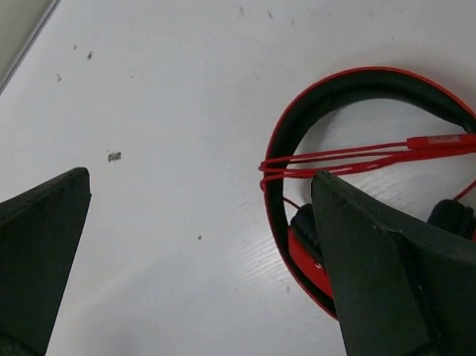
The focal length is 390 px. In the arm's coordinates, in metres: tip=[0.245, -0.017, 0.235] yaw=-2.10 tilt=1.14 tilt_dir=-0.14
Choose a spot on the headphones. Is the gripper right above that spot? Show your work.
Headphones: pixel (351, 86)
Spot straight below the gripper: (381, 177)
Offset right in the image ≈ -0.008 m
Offset up in the image ≈ 0.072 m
Image right, in the arm's axes = (cos(yaw), sin(yaw)) = (cos(-2.10), sin(-2.10)) = (-0.505, -0.863)
Image up, in the arm's axes = (-sin(yaw), cos(yaw)) = (0.863, -0.505)
Move = offset right × image right + offset up × image up = -0.008 × (-0.505, -0.863) + 0.072 × (0.863, -0.505) = (0.066, -0.029) m
New position = tip + move = (0.245, -0.017) + (0.066, -0.029) = (0.311, -0.046) m
Length of the move = √(0.066² + (-0.029)²) = 0.072 m
Lined up (within 0.02 m)? 0.072 ≥ 0.02, so no
